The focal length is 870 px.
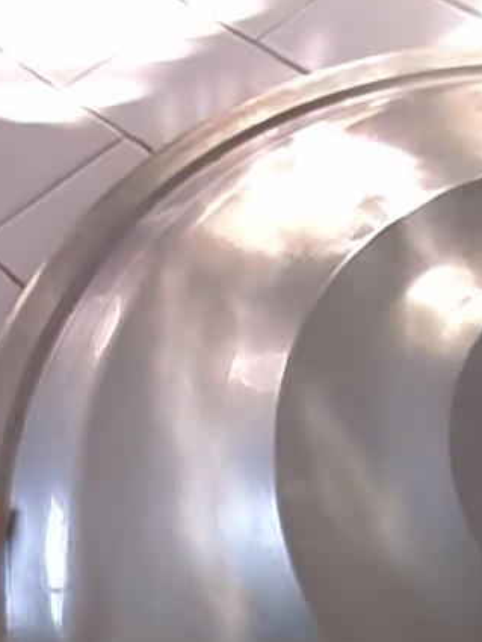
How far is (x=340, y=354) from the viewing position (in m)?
0.487

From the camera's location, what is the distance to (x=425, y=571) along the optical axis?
1.351 ft

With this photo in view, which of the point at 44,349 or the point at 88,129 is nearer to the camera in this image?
the point at 44,349

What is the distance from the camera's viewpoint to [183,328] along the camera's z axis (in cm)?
51.8

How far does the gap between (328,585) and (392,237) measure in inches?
8.49

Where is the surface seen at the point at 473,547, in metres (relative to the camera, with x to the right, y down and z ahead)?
(0.106, 0.106, 0.422)

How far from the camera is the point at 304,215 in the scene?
564 mm

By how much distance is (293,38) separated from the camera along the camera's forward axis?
80.3 centimetres

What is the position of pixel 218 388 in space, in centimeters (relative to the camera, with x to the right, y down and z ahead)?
(-1.3, 3.7, 48.0)

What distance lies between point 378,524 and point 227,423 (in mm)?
91

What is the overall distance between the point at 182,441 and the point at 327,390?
0.264ft

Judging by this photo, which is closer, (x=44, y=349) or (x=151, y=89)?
(x=44, y=349)

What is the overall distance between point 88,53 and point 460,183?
1.118ft

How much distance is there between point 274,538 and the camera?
0.423 metres

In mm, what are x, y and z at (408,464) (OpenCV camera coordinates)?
(81, 71, 443)

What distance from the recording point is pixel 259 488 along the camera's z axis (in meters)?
0.438

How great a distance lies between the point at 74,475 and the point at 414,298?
215 mm

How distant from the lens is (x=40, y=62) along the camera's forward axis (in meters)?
0.739

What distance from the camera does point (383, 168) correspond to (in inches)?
23.11

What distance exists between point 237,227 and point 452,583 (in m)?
0.264
